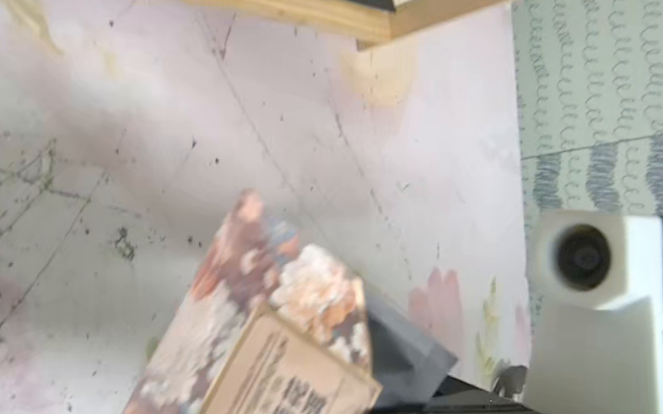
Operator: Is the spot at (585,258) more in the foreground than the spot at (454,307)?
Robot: yep
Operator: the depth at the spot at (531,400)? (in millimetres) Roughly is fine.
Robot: about 238 mm
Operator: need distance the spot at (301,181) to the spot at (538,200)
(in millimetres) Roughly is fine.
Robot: about 528 mm
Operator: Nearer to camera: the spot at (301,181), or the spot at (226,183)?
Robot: the spot at (226,183)
